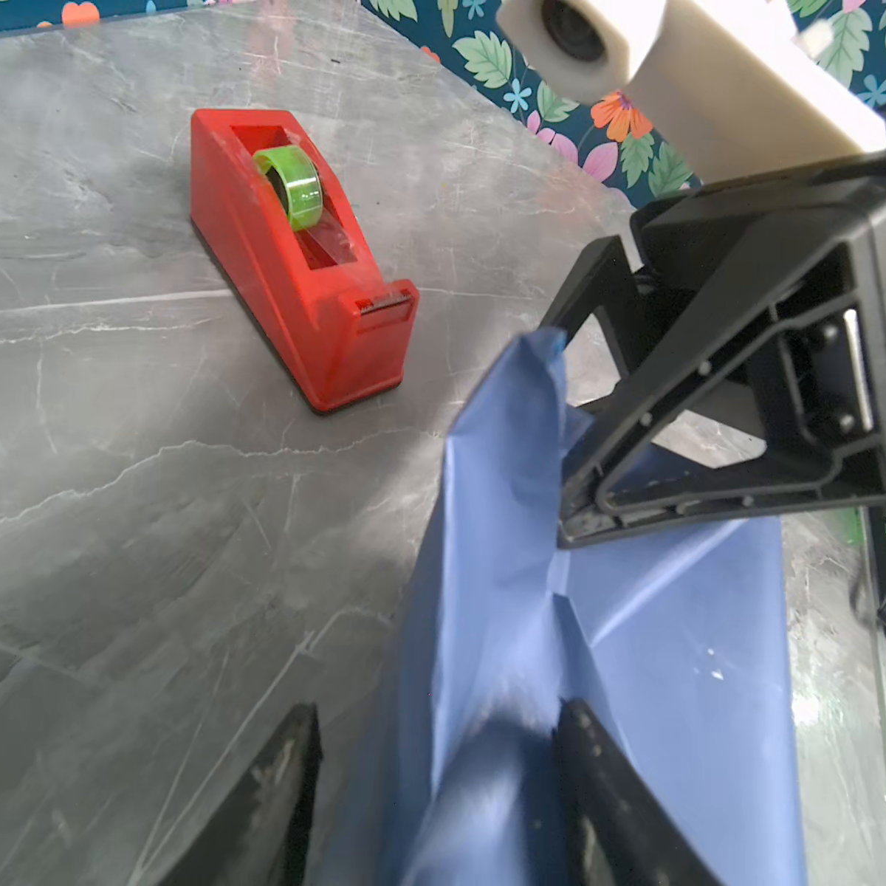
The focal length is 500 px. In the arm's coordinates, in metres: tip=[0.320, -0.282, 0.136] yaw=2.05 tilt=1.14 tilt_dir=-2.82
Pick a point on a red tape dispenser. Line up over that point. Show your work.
Red tape dispenser: pixel (297, 253)
Going straight down, the gripper lands at: (436, 733)
Offset right in the image ≈ -0.052 m
Offset up in the image ≈ 0.205 m
Image right, in the arm's axes = (cos(yaw), sin(yaw)) = (cos(2.05), sin(2.05)) = (-0.461, 0.887)
Image up, in the arm's axes = (-sin(yaw), cos(yaw)) = (-0.887, -0.461)
Move = offset right × image right + offset up × image up = -0.052 × (-0.461, 0.887) + 0.205 × (-0.887, -0.461) = (-0.158, -0.141) m
Goal = tip + move = (0.320, -0.282) + (-0.158, -0.141) = (0.162, -0.423) m
Distance to move = √((-0.158)² + (-0.141)²) = 0.212 m
Lined up to begin with (within 0.02 m)? 0.212 ≥ 0.02, so no
